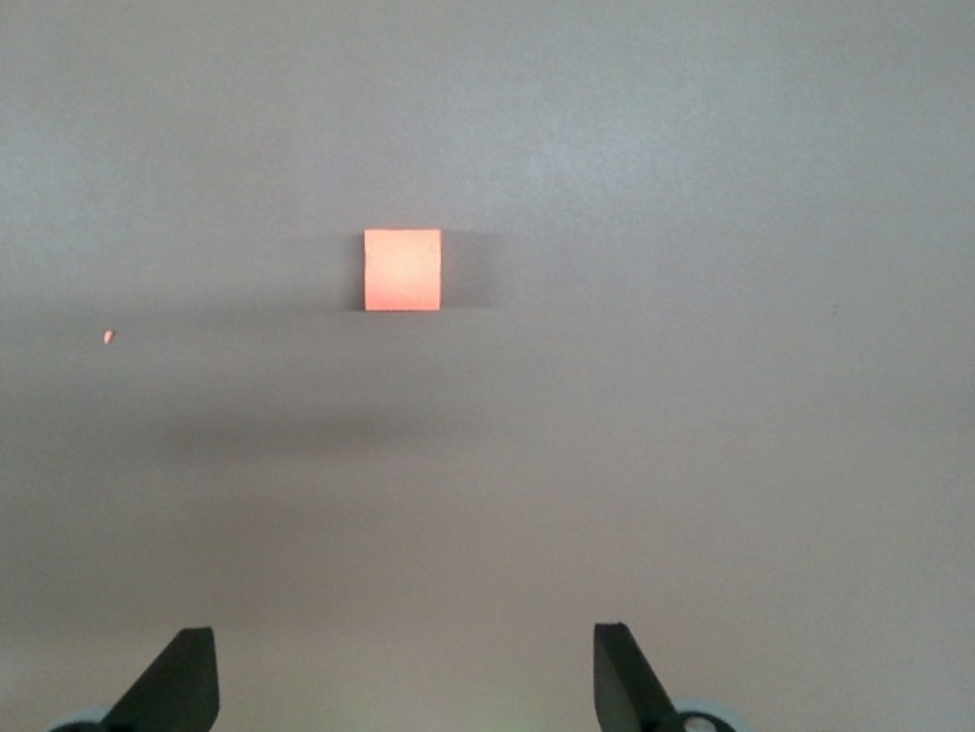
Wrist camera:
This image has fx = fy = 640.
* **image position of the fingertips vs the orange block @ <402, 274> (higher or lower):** lower
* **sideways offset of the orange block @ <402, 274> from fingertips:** left: 1 inch
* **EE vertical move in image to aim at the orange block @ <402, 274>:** up
